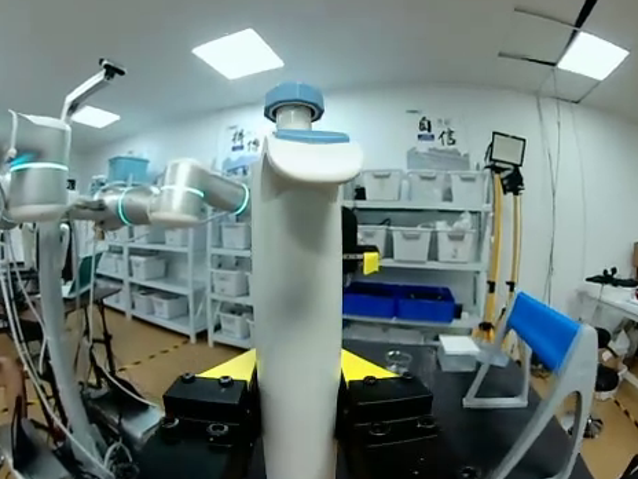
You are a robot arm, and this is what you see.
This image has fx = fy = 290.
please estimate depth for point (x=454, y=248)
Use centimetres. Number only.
186.3
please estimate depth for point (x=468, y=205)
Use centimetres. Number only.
188.9
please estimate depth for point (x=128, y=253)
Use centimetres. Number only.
299.9
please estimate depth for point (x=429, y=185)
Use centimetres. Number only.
199.0
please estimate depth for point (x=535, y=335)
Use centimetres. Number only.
34.3
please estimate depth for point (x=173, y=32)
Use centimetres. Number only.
160.5
